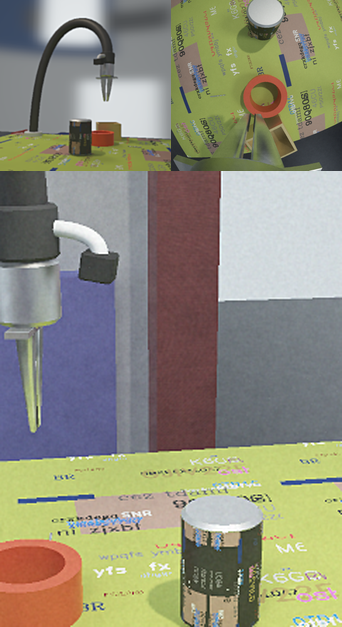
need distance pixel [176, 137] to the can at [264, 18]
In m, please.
0.50
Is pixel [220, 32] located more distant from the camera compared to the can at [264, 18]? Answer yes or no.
yes
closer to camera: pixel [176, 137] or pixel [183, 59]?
pixel [183, 59]
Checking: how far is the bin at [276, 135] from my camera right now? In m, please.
0.33
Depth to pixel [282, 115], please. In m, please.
0.33
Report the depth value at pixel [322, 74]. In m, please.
0.31
